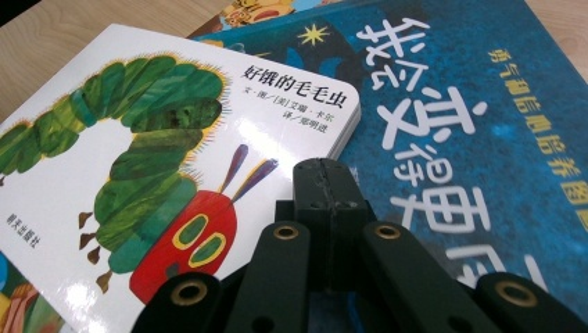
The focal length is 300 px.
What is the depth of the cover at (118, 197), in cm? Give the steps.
Physical size ≈ 13.4 cm
Endpoints: (29, 281), (266, 61)
Size in pixels = √((266 - 29)² + (281 - 61)²) = 323 px
Depth = focal length · physical size / size in pixels = 300 · 13.4 / 323 = 12.4 cm
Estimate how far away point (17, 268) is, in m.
0.119
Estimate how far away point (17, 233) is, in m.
0.127
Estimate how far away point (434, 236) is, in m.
0.097
